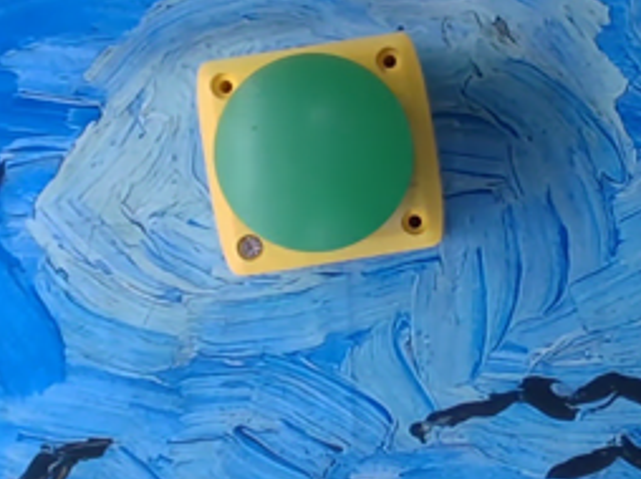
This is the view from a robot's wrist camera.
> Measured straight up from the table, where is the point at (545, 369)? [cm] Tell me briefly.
Measured up from the table, the point at (545, 369) is at 0.0 cm.
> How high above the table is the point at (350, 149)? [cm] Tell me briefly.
Relative to the table, the height of the point at (350, 149) is 8.5 cm.
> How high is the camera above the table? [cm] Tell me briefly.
The camera is 42.7 cm above the table.
